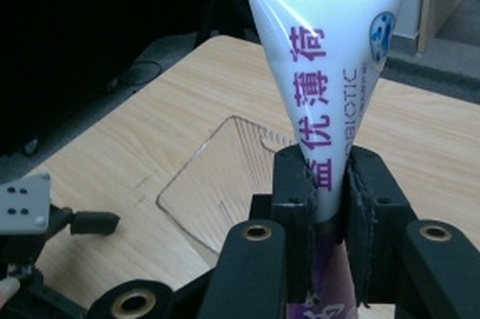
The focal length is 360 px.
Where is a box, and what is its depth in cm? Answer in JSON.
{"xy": [226, 177], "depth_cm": 30.3}
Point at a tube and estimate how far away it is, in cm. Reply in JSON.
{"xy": [323, 59], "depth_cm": 7.4}
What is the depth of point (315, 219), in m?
0.093
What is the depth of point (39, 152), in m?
1.447
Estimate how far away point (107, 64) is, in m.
1.549
